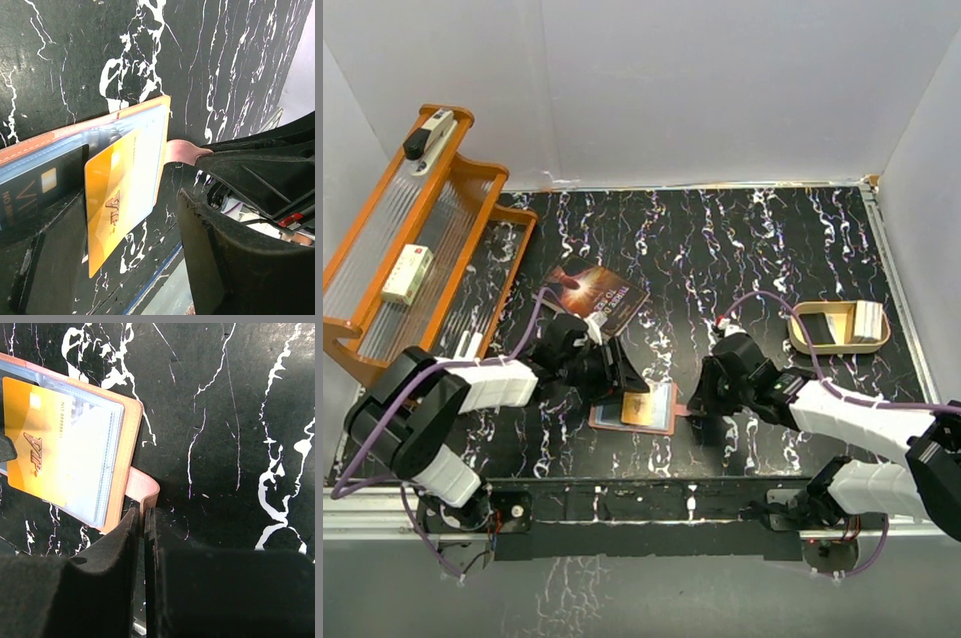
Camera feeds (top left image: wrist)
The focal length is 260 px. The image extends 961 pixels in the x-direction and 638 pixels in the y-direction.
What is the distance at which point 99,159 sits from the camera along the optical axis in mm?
129

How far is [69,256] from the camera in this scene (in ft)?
0.352

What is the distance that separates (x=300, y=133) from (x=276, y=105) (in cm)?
44.0

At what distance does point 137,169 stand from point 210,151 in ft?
0.242

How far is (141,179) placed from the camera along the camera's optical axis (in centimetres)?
18.5

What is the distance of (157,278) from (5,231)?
0.306m

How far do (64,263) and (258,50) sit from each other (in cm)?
33.9

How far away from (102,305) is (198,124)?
19.9 cm

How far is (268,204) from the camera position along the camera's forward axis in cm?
21.8

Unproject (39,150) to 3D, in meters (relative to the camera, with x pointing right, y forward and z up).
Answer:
(-0.051, 0.107, 0.003)

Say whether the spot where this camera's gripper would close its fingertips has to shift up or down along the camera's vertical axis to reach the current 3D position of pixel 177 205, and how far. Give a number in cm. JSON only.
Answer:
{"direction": "down", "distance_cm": 3.5}

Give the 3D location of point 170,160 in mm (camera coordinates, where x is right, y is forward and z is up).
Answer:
(11, 231, -3)

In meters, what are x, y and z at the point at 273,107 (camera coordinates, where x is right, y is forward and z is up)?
(0.251, 0.581, 0.109)

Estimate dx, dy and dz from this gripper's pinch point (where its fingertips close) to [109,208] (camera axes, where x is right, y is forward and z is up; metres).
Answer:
(-0.014, 0.007, -0.012)

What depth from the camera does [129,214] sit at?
0.188m

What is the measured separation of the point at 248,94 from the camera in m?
0.375

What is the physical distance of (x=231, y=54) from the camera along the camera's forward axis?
0.265m

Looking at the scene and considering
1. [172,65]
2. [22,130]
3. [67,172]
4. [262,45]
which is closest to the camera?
[22,130]

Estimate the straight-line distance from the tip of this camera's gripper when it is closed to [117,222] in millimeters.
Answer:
35

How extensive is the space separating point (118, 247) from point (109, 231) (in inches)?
2.50

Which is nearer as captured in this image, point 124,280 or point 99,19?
point 99,19

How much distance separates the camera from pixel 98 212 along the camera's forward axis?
0.143m

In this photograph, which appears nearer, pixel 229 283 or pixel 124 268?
pixel 229 283

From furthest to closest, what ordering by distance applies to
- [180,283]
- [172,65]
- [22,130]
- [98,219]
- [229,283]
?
[180,283] → [172,65] → [98,219] → [22,130] → [229,283]

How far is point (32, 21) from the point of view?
92 mm

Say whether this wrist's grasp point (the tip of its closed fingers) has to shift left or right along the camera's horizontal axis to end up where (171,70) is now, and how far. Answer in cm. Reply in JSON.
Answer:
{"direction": "right", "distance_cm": 2.5}

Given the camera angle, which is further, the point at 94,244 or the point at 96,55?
the point at 94,244
